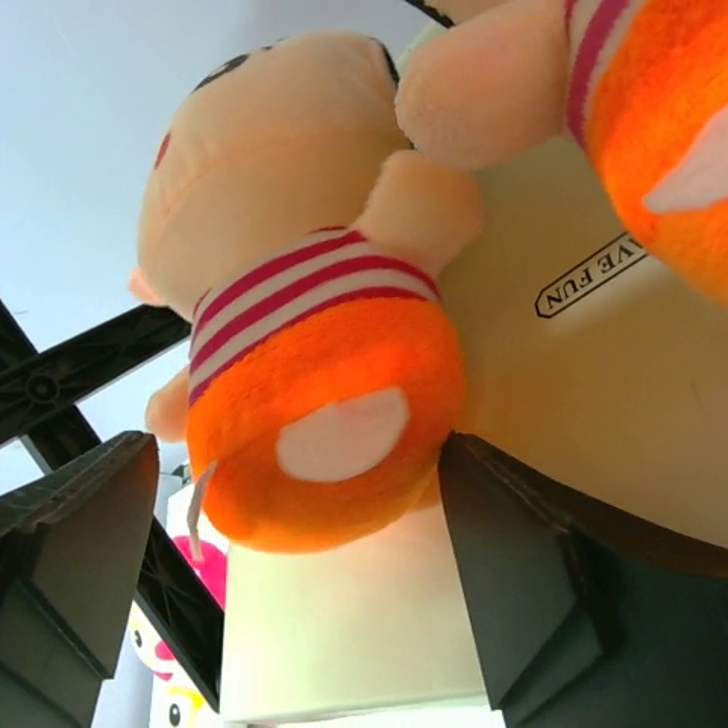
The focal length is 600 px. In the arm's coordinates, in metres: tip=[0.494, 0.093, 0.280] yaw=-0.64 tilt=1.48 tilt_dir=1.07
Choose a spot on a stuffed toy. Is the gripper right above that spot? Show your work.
Stuffed toy: pixel (299, 234)
Spot straight below the gripper: (286, 437)
Offset right in the picture ≈ 0.016 m
Offset up in the picture ≈ 0.052 m
Picture right, in the arm's axes = (cos(yaw), sin(yaw)) = (cos(-0.64), sin(-0.64)) = (0.802, -0.597)
Picture up, in the arm's axes = (-sin(yaw), cos(yaw)) = (0.597, 0.802)
Move = offset right × picture right + offset up × picture up = 0.016 × (0.802, -0.597) + 0.052 × (0.597, 0.802) = (0.044, 0.032) m
New position = tip + move = (0.494, 0.093) + (0.044, 0.032) = (0.538, 0.125) m
Distance to move = √(0.044² + 0.032²) = 0.054 m
Lined up (within 0.02 m)? 0.054 ≥ 0.02, so no
